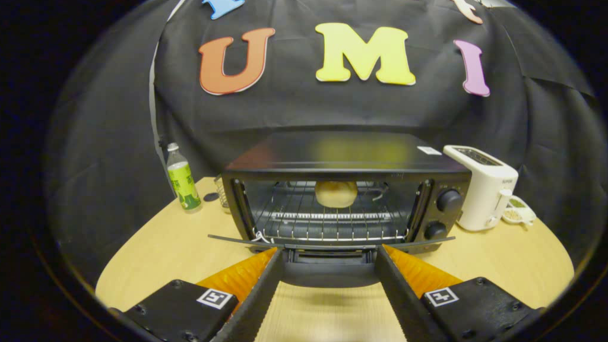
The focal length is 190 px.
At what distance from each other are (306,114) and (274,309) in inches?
22.92

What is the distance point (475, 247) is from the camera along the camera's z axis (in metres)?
0.239

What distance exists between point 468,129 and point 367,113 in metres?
0.419

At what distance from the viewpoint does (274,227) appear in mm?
333

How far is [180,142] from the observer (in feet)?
2.270

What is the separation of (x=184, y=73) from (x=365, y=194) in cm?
84.3

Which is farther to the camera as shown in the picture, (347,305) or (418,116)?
(418,116)

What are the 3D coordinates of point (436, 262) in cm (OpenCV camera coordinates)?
(22.2, 17.9, 23.9)

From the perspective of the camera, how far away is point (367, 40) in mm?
506

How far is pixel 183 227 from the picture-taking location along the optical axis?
0.403m

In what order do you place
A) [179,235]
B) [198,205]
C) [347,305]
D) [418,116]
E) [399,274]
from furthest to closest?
[418,116]
[198,205]
[179,235]
[347,305]
[399,274]

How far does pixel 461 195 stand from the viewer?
0.620 ft

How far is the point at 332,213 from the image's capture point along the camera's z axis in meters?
0.357

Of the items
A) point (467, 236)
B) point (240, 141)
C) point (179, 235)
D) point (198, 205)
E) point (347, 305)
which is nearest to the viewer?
point (347, 305)

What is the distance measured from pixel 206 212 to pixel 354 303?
1.422 ft

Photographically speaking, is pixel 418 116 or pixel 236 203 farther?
pixel 418 116

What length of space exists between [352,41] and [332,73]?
0.175 m

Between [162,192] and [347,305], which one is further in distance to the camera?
[162,192]

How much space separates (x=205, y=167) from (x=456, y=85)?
1.030m

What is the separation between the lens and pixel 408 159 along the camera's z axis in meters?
0.222

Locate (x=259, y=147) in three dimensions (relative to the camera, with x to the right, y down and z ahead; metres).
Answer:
(-0.074, -0.044, 0.314)

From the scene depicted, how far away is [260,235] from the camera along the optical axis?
0.980 ft

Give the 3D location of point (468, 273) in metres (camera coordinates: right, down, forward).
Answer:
(0.270, 0.197, 0.190)
